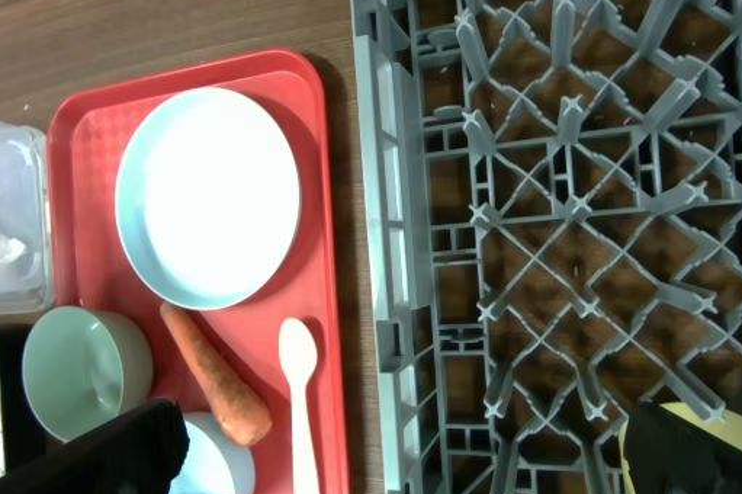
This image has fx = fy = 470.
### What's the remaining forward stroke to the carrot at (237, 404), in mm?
214 mm

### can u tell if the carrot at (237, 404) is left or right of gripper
left

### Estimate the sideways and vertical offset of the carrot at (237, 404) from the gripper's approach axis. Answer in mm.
left: 131 mm and down: 194 mm

